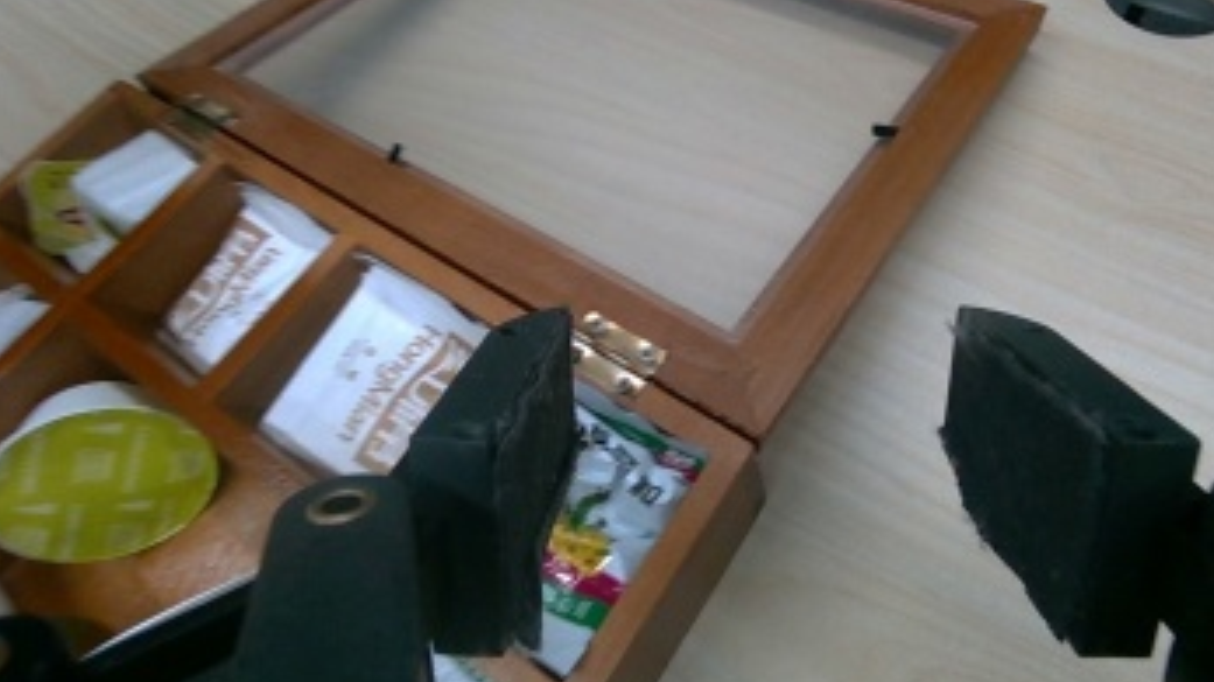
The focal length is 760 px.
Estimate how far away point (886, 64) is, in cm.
28.1
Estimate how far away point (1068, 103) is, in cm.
26.2
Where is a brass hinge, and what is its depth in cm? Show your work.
Location: (617, 358)
Opposite edges: (599, 383), (627, 331)
Apparent size = √((627 - 599)² + (383 - 331)²) = 59 px
True size ≈ 1.5 cm
Distance = focal length × true size / apparent size = 760 × 1.5 / 59 = 19.3 cm
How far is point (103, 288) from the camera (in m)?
0.221
